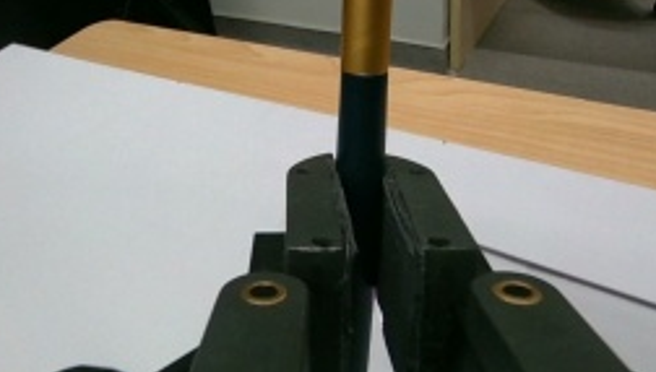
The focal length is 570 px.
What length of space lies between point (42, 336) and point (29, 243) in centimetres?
6.7

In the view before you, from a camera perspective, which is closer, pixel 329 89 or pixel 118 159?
pixel 118 159

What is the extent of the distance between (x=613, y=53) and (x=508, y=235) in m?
1.403

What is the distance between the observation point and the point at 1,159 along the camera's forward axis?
0.359 meters

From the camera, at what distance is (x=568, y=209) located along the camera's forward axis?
27.0 centimetres

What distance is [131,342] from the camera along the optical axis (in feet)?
0.792

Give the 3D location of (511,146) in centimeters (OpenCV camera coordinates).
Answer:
(10.8, -2.3, 33.7)

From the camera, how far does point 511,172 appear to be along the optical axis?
293 mm

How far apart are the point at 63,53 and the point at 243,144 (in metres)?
0.277

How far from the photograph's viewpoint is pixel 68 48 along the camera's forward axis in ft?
1.692

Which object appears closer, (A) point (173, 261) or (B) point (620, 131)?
(A) point (173, 261)

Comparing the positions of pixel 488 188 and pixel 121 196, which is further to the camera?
pixel 121 196

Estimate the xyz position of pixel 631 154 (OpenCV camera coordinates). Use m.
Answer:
(0.169, -0.018, 0.321)

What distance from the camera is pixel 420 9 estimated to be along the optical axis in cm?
140.4

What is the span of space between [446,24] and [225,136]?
118.0 centimetres

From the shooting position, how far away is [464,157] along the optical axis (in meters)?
0.307

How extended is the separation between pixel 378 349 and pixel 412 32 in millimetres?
1331

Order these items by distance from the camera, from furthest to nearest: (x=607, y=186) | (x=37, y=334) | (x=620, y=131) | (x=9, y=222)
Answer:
(x=620, y=131), (x=9, y=222), (x=607, y=186), (x=37, y=334)

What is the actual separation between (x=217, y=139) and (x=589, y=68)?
131.4cm

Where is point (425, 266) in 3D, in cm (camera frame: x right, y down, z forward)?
(1.3, 1.1, 7.7)

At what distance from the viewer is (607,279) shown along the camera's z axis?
0.238 metres

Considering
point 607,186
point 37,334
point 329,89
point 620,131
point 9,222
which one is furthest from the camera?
point 329,89

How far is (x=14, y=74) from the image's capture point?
1.466ft
